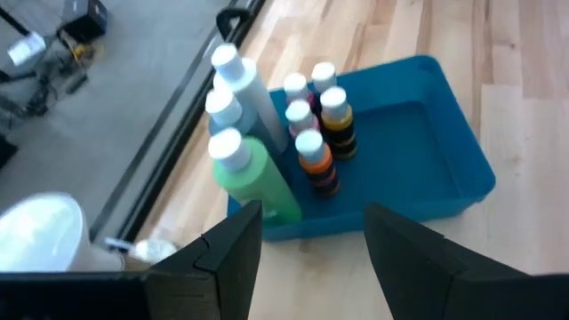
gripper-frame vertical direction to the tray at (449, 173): down
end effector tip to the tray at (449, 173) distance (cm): 28
